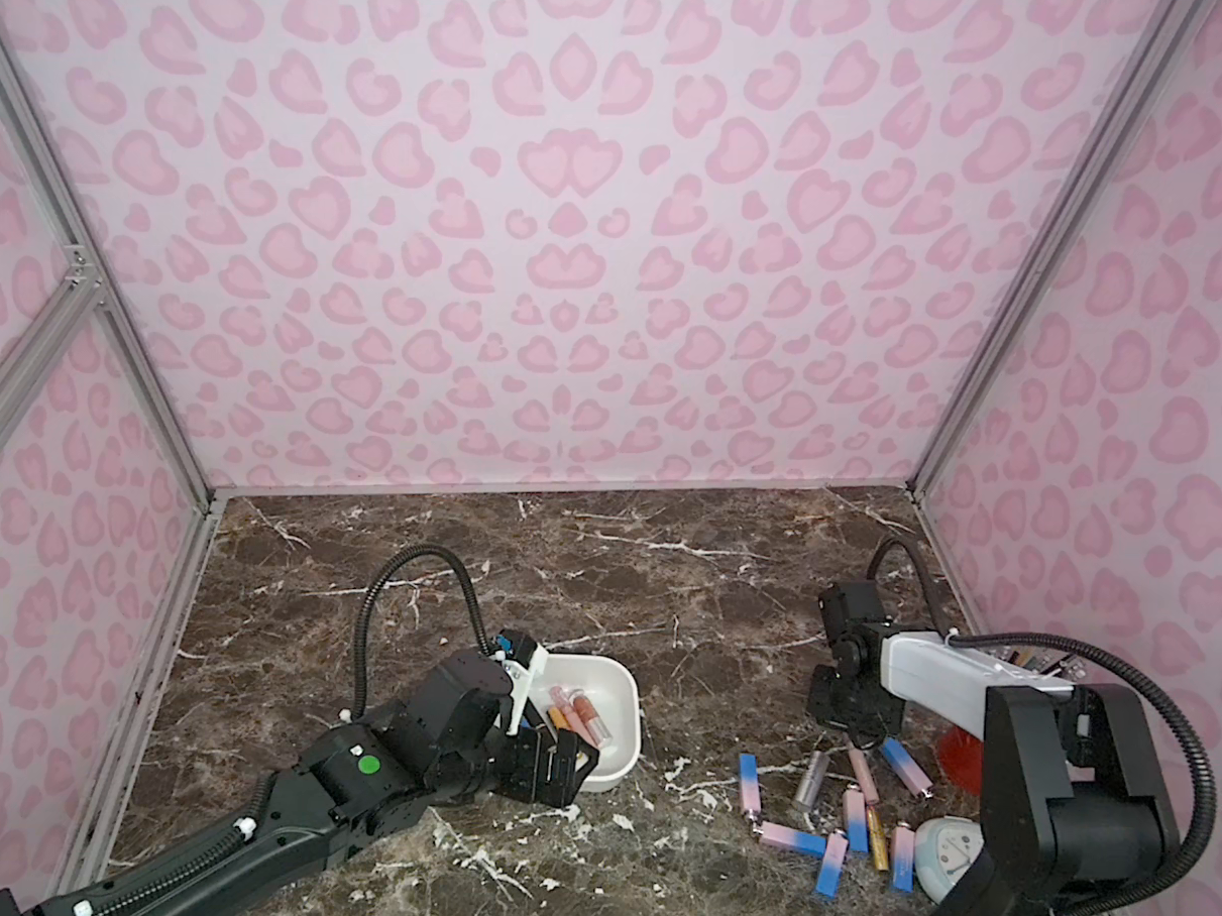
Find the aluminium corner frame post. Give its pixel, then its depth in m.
(49, 164), 0.850 m
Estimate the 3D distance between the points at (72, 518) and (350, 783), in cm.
64.5
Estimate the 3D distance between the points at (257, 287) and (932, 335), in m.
0.939
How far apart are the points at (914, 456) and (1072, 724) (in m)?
0.824
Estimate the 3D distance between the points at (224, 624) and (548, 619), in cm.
46.3
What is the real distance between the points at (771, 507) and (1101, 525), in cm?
43.0
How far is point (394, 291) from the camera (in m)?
1.015
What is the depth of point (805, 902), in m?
0.833
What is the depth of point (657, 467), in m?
1.257
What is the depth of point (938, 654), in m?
0.642
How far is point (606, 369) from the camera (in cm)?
110.9
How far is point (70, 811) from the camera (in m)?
0.941
